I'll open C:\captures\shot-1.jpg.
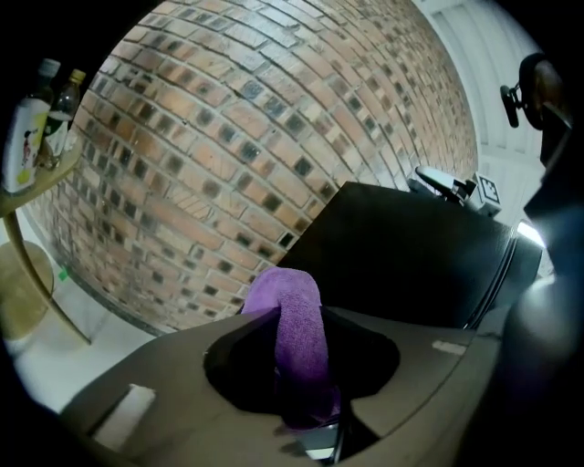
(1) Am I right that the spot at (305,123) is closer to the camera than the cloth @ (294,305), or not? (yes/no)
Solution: No.
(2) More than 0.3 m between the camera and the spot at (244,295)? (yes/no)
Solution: Yes.
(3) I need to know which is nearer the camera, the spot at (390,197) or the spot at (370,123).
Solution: The spot at (390,197).
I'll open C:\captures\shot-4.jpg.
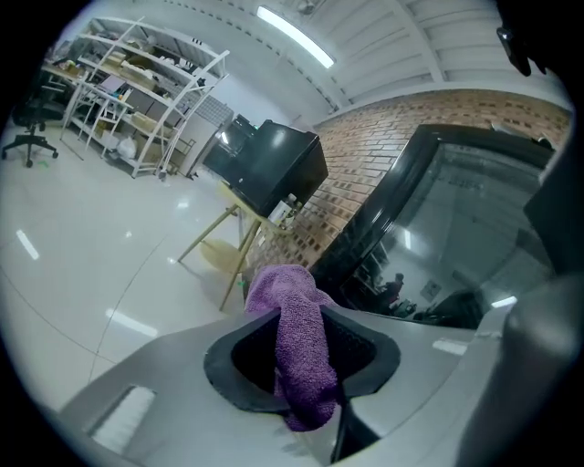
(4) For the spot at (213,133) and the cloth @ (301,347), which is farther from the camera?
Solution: The spot at (213,133).
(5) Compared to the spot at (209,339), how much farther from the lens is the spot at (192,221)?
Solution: 1.443 m.
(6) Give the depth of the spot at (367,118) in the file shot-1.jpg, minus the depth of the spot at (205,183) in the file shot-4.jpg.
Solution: -2.863 m.
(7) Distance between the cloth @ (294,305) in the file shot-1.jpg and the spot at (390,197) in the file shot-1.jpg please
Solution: 0.245 m.
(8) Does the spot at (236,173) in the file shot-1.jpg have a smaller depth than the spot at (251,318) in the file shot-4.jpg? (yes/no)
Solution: No.
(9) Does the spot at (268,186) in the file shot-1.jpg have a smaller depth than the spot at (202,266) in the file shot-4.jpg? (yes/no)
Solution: Yes.
